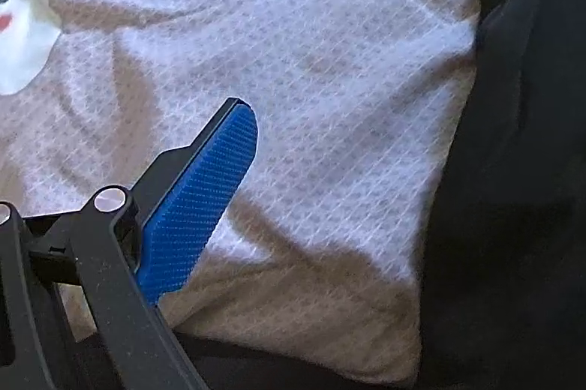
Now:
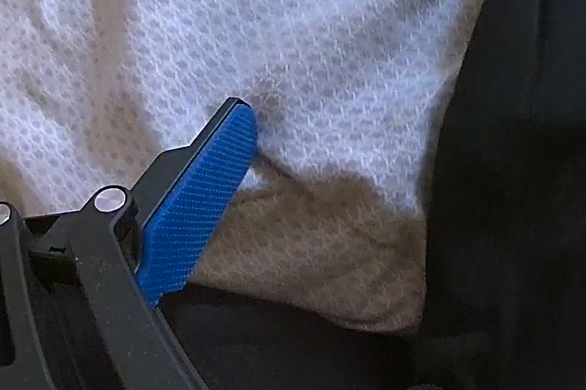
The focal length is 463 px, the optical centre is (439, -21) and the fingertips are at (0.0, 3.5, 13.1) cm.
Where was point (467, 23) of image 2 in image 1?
[455, 113]
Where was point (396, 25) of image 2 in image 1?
[391, 119]
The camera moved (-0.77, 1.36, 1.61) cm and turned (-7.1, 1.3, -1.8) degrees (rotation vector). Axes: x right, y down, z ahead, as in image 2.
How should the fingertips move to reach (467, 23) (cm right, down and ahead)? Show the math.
Same point in image 1: (455, 113)
Lens distortion: too large to triangulate
Depth by eye ≈ 14.9 cm
Right of the camera = (x - centre x) · depth / focal length = (467 - 439) · 14.9 / 463 = 0.9 cm
Down from the camera = (y - centre y) · depth / focal length = (23 - (-21)) · 14.9 / 463 = 1.4 cm
Offset = (right, down, depth) - fingertips = (0.9, 1.4, 14.9) - (0.0, 3.5, 13.1) = (0.9, -2.1, 1.8) cm
Between the fingers? no
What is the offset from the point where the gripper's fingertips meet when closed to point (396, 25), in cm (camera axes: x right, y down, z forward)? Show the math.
Same point in image 1: (391, 119)
Lens distortion: too large to triangulate
Depth by eye ≈ 14.0 cm
Right of the camera = (x - centre x) · depth / focal length = (396 - 439) · 14.0 / 463 = -1.3 cm
Down from the camera = (y - centre y) · depth / focal length = (25 - (-21)) · 14.0 / 463 = 1.4 cm
Offset = (right, down, depth) - fingertips = (-1.3, 1.4, 14.0) - (0.0, 3.5, 13.1) = (-1.3, -2.1, 0.9) cm
Between the fingers? maybe
